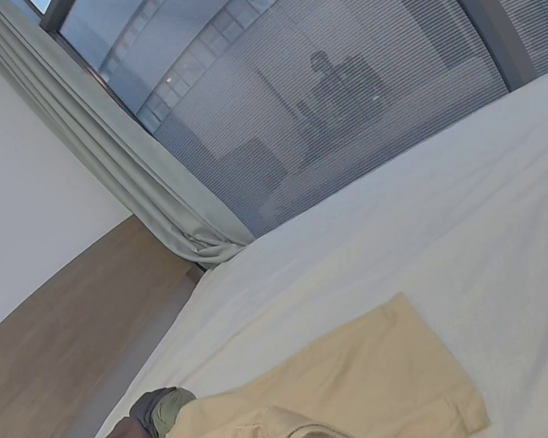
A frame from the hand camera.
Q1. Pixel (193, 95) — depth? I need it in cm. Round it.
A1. ~129 cm.

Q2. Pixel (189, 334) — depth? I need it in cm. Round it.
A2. ~86 cm.

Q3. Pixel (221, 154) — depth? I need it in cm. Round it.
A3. ~137 cm.

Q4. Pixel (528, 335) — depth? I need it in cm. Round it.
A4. ~21 cm.

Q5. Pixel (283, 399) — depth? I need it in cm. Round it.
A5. ~36 cm.

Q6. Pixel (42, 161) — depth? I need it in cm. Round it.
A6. ~122 cm.

